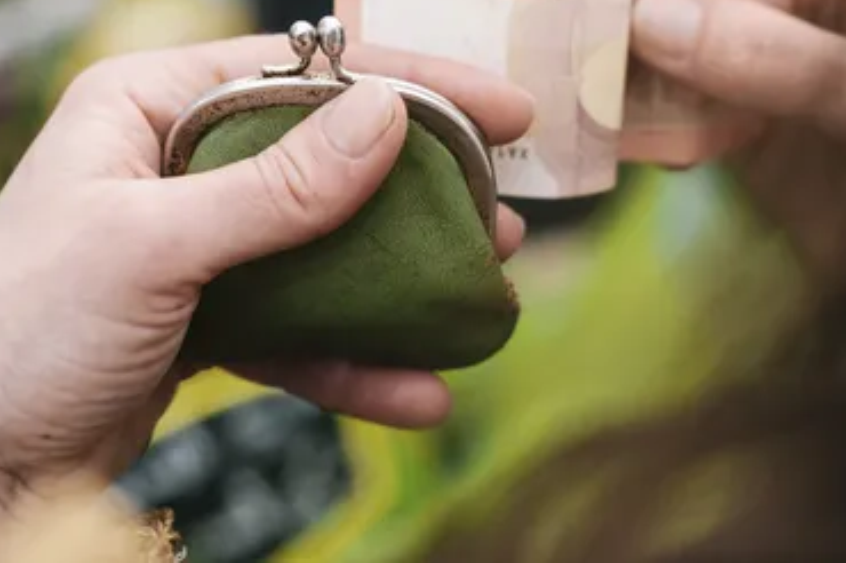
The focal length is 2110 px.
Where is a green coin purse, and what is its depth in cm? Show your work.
Pixel: (373, 255)
Edges: (213, 90), (483, 360)
Apparent size = √((483 − 213)² + (360 − 90)²) = 382 px
Physical size ≈ 8.2 cm
Distance = focal length × physical size / apparent size = 2110 × 8.2 / 382 = 45.3 cm
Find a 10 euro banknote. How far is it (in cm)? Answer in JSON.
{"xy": [568, 3], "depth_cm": 45.8}
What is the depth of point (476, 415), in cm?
52.7
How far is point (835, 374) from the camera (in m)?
0.40
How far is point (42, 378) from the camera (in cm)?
45.7
